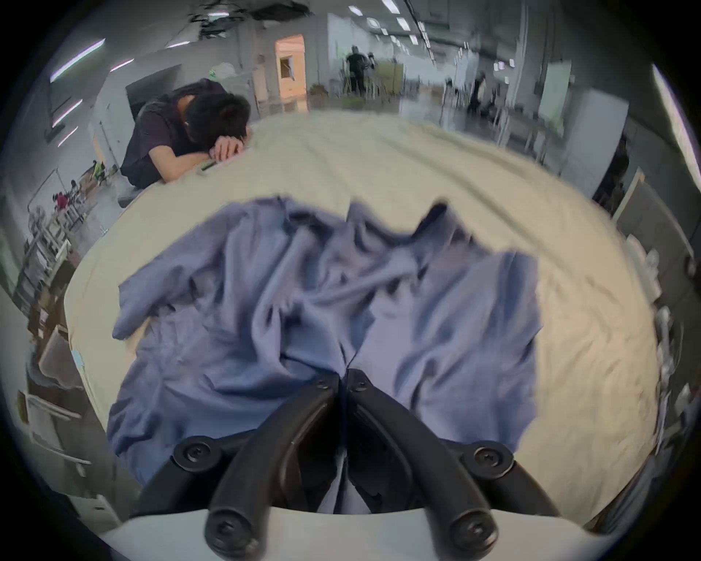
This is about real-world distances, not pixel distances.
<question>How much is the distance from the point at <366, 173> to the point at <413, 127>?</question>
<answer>approximately 519 mm</answer>
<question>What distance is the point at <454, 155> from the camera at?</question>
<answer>approximately 455 mm</answer>
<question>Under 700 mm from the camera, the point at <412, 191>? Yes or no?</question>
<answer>yes</answer>
